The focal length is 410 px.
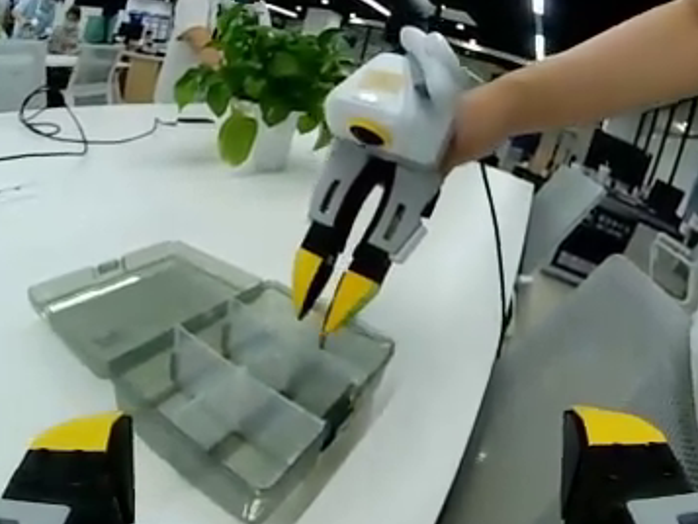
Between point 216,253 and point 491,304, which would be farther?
point 491,304

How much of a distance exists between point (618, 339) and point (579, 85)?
0.193m

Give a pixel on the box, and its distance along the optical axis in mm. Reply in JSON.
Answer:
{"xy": [219, 386], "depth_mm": 237}

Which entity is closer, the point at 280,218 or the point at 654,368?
the point at 654,368

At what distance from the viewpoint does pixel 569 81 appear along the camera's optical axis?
26.0 cm

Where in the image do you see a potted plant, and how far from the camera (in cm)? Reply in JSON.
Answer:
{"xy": [266, 94], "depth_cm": 66.8}

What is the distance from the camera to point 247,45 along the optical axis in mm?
663

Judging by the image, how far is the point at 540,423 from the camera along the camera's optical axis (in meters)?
0.259

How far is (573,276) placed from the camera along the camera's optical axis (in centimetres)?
279.5

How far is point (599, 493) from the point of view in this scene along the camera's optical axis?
65 millimetres

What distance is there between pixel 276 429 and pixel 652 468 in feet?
0.657

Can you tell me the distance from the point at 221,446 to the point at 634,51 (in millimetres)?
404

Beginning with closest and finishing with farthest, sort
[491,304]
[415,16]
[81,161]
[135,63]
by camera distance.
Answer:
[491,304] < [81,161] < [415,16] < [135,63]

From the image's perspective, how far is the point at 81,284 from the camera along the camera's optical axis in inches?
11.03

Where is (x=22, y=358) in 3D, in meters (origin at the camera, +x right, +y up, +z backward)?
(-0.234, -0.074, -0.222)

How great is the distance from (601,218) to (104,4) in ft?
15.145

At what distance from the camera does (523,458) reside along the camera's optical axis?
241 millimetres

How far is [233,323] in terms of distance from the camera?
11.69 inches

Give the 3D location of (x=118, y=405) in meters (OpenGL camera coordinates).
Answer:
(-0.139, -0.090, -0.212)
